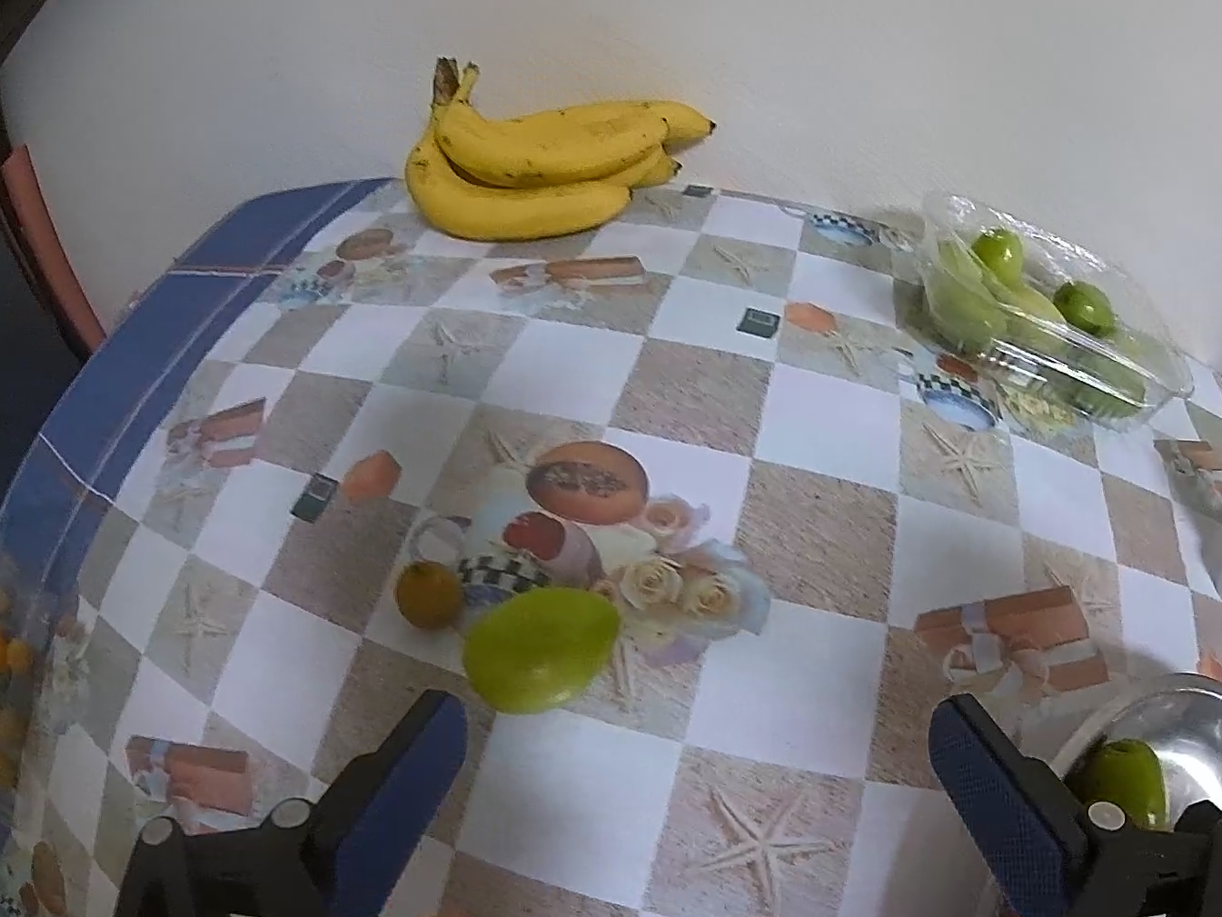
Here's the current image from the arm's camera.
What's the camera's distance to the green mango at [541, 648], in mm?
165 millimeters
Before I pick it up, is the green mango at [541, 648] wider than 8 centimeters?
No
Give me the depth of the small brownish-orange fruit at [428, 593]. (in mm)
183 millimeters
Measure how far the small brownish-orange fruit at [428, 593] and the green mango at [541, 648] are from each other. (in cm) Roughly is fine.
5 centimeters
